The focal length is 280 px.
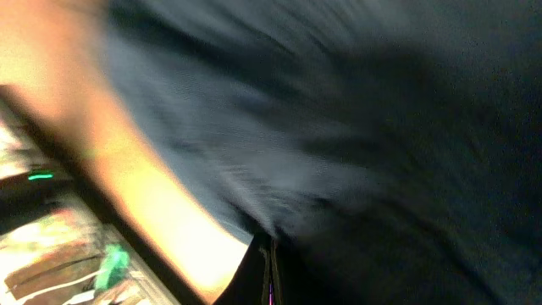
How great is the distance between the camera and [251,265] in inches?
2.78

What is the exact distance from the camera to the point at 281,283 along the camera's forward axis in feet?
0.205
